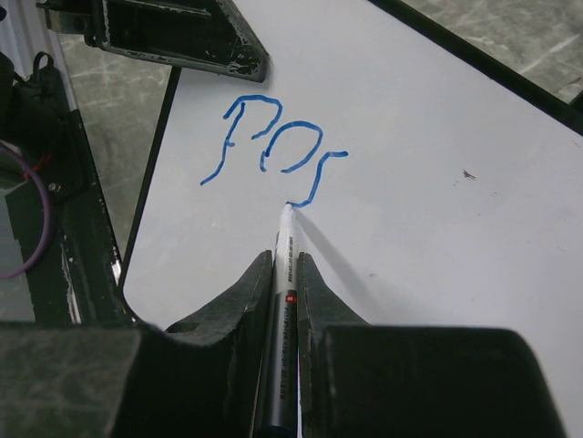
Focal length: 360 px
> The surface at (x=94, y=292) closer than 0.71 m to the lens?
yes
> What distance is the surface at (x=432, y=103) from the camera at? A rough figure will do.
~0.15 m
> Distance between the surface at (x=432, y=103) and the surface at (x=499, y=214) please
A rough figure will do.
~0.06 m
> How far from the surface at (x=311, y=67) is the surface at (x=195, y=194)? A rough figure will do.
~0.11 m
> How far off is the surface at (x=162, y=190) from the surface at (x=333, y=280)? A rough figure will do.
~0.12 m
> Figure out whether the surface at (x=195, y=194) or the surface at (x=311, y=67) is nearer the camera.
the surface at (x=311, y=67)
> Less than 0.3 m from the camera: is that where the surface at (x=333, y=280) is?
yes
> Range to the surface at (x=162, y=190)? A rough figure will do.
~0.23 m
